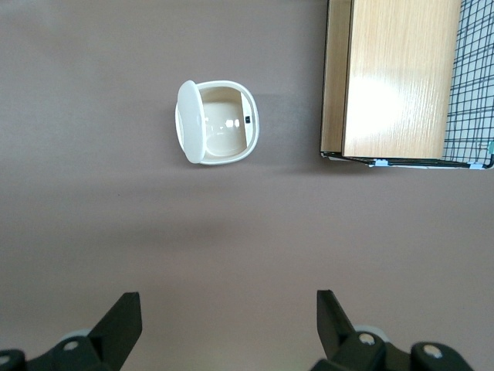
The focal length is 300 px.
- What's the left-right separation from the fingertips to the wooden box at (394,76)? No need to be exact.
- Right: 223 mm
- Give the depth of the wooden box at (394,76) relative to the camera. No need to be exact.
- Roughly 439 mm
